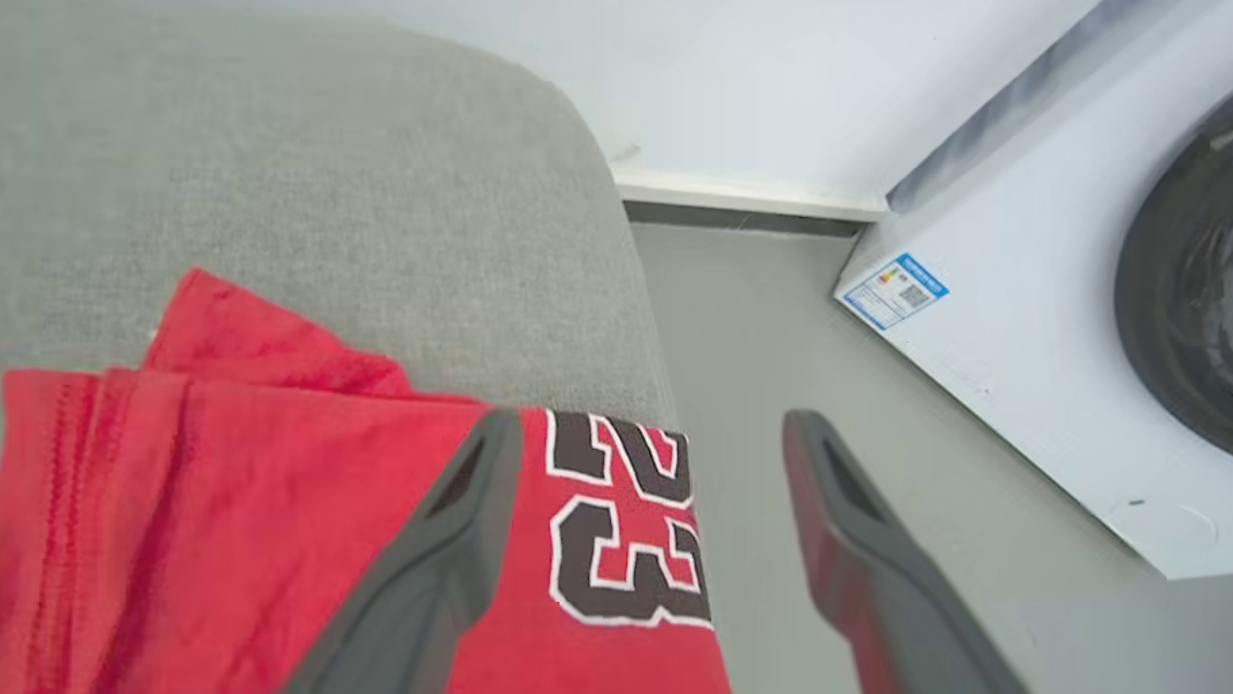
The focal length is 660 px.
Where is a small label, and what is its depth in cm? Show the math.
Position in the image: (901, 289)
Edges: (863, 316), (927, 272)
Span in the image = √((927 − 863)² + (316 − 272)²) = 78 px
Real span ≈ 9.5 cm
Distance from the camera = focal length × real span / span in the image = 660 × 9.5 / 78 = 80.4 cm
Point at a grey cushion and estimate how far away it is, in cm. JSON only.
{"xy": [53, 147], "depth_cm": 21.7}
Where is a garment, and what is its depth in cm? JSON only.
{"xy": [216, 475], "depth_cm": 18.2}
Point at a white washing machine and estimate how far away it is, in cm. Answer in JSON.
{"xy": [1184, 264], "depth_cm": 55.7}
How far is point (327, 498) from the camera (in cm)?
19.4
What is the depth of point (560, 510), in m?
0.220
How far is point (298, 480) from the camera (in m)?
0.192
